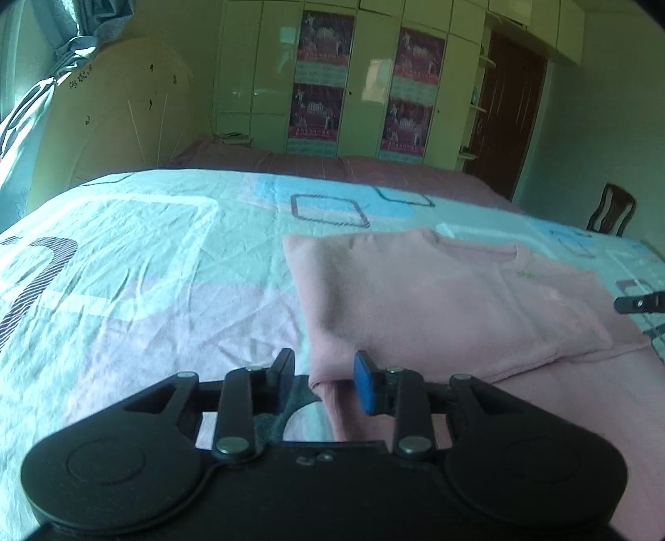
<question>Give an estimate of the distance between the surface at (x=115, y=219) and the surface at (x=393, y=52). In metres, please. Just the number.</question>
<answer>2.39</answer>
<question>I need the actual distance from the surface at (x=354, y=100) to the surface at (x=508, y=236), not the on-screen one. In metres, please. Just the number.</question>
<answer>2.06</answer>
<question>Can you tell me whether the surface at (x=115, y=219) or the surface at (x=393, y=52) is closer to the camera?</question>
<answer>surface at (x=115, y=219)</answer>
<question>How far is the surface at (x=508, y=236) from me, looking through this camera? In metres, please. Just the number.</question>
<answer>0.47</answer>
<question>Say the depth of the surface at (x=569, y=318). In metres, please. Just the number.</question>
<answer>0.28</answer>
